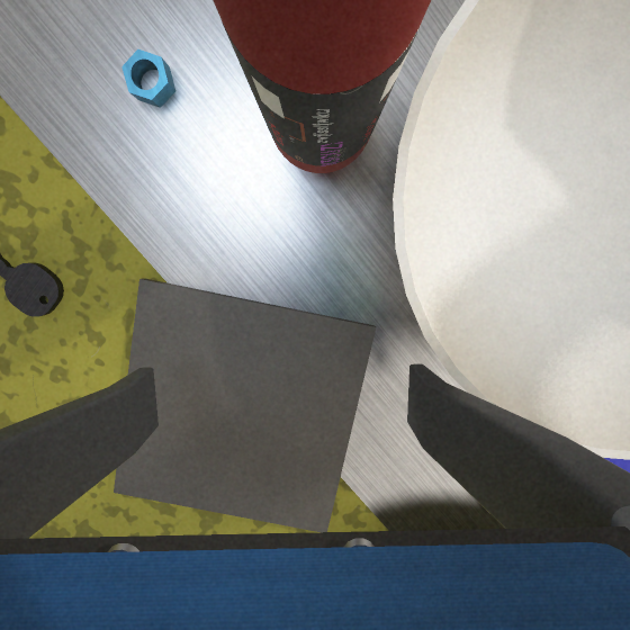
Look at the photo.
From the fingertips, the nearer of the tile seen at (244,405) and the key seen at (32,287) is the tile.
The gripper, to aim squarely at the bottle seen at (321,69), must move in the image up.
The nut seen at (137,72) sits 14.0 cm from the gripper's fingertips.
